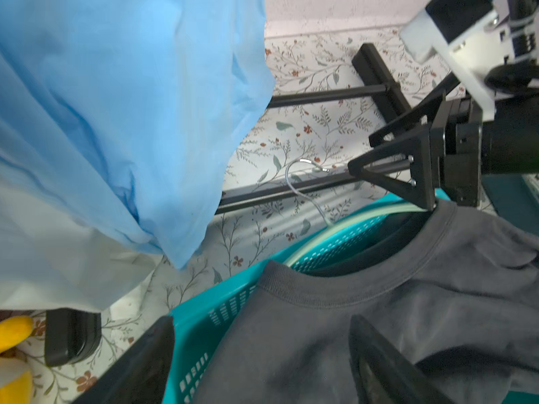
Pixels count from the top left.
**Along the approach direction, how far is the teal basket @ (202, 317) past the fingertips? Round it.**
I'd say 6 centimeters.

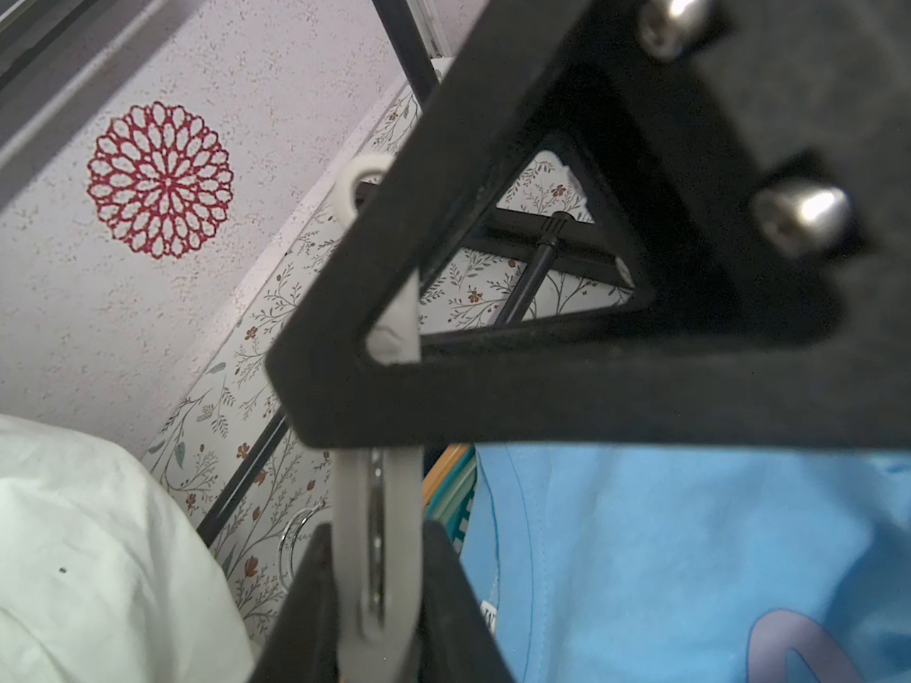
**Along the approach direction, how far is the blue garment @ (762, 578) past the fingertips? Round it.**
I'd say 5 centimeters.

